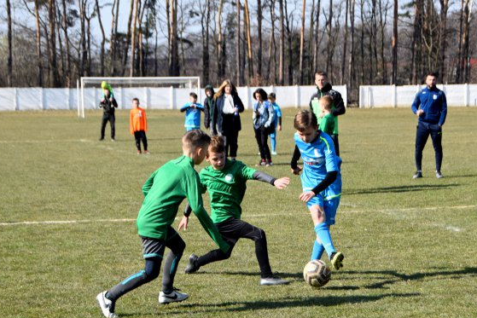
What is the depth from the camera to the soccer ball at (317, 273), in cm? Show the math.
Edges: (302, 273), (331, 273)
Actual size parallel to the image plane ≈ 24.8 cm
Size in pixels = 331 - 302 = 29 px
Focal length ≈ 790 px
Depth = focal length * actual size / size in pixels = 790 * 24.8 / 29 = 675.6 cm
